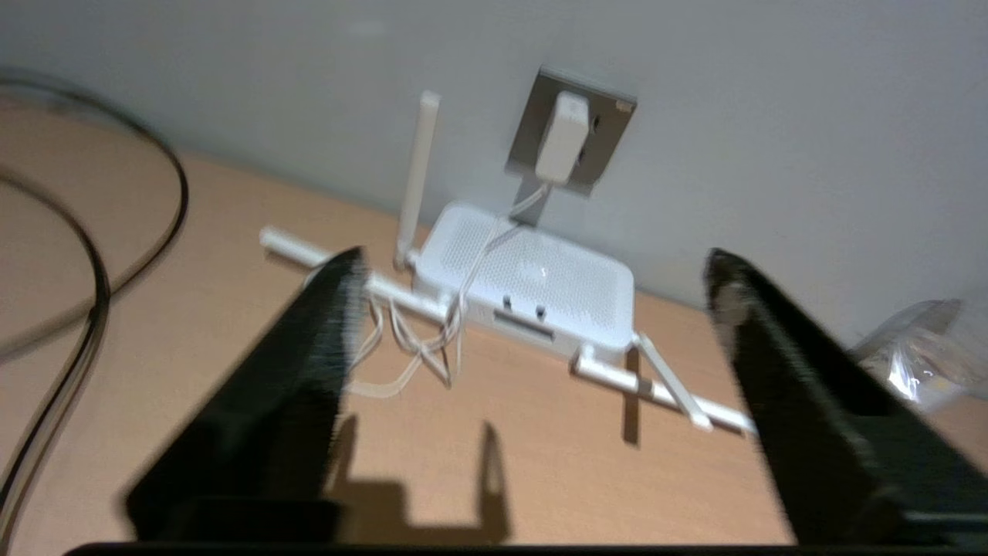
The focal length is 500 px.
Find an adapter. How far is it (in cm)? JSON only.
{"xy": [561, 137], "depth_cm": 43.3}
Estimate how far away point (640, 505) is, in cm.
37.4
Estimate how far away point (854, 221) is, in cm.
47.4
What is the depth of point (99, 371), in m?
0.356
